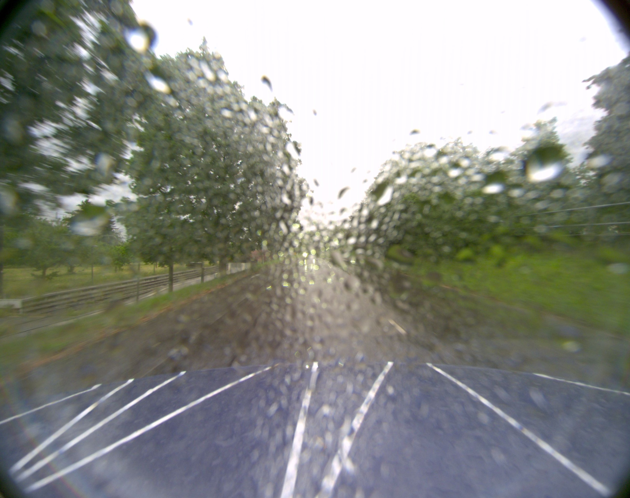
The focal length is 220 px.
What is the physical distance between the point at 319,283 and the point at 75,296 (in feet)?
86.2

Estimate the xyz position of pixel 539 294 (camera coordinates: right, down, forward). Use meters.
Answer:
(5.89, 1.13, 5.83)

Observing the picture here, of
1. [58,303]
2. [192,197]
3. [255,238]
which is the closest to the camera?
[192,197]

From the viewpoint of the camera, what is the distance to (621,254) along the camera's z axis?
19.0ft

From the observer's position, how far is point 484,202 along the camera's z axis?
9833 mm

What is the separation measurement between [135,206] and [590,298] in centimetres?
1744

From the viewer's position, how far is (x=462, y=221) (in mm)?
10254

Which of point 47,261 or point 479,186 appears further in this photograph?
point 47,261

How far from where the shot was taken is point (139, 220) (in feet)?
33.0

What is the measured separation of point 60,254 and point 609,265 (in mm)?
41049

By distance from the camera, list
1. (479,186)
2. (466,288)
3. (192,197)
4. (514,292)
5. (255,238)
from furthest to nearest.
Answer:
1. (255,238)
2. (479,186)
3. (192,197)
4. (466,288)
5. (514,292)

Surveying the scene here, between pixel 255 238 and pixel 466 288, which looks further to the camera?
pixel 255 238

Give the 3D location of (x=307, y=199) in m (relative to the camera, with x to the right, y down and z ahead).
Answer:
(-0.48, -2.86, 12.16)

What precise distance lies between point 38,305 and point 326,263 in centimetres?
2389

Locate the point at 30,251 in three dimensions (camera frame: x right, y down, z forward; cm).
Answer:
(-3113, 2, 2411)

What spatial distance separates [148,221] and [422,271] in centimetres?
1360

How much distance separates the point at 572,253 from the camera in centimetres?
698

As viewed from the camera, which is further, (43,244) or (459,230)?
(43,244)

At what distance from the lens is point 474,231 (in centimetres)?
967

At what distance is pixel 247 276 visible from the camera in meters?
11.8

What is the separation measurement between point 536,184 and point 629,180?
5.41 metres

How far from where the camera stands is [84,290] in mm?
22360

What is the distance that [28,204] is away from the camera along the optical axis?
393 centimetres
